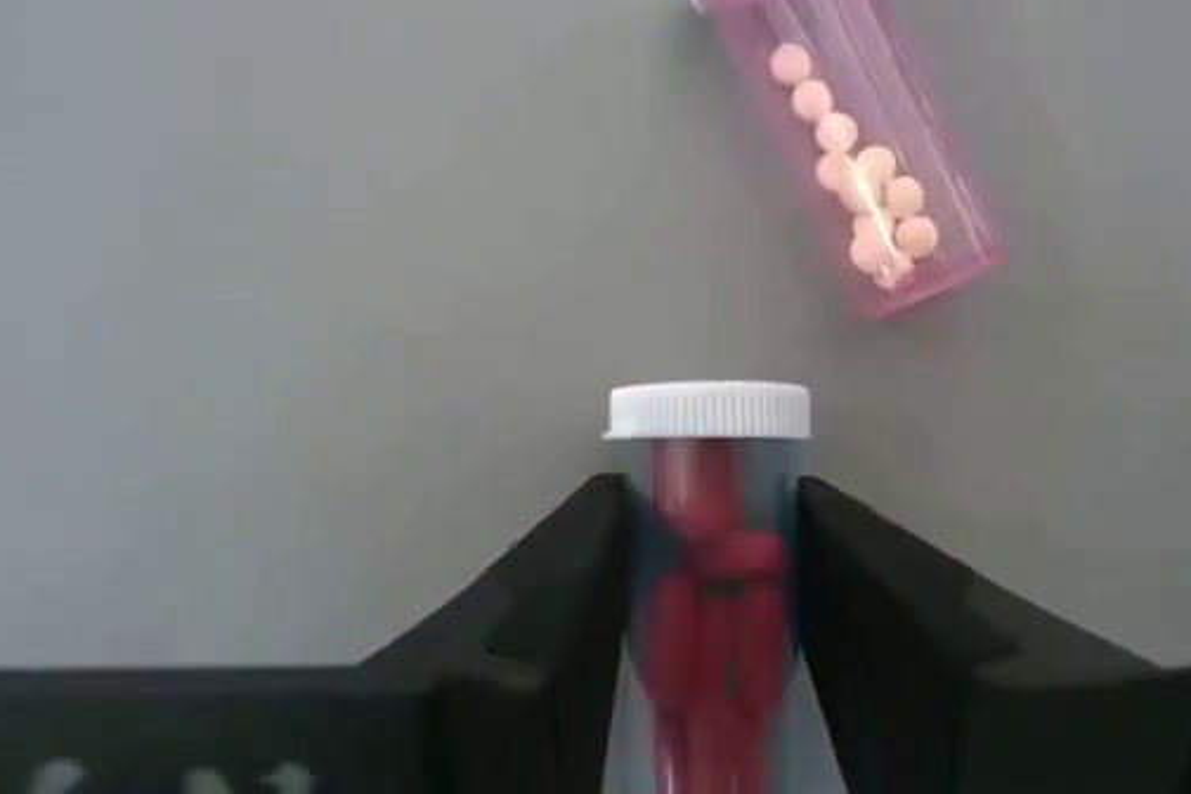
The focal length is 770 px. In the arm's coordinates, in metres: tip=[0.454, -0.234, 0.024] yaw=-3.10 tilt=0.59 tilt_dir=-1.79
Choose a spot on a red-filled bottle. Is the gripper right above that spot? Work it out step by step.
Red-filled bottle: at (707, 563)
Going straight down, the gripper lands at: (708, 509)
Error right in the image ≈ -0.005 m
Error up in the image ≈ -0.007 m
Image right, in the arm's axes = (cos(yaw), sin(yaw)) = (cos(-3.10), sin(-3.10)) = (-0.999, -0.042)
Image up, in the arm's axes = (-sin(yaw), cos(yaw)) = (0.042, -0.999)
Move = error right × image right + error up × image up = -0.005 × (-0.999, -0.042) + (-0.007) × (0.042, -0.999) = (0.005, 0.007) m
New position = tip + move = (0.454, -0.234) + (0.005, 0.007) = (0.459, -0.227) m
Length of the move = √(0.005² + 0.007²) = 0.009 m
Lined up (within 0.02 m)? 0.009 < 0.02, so yes
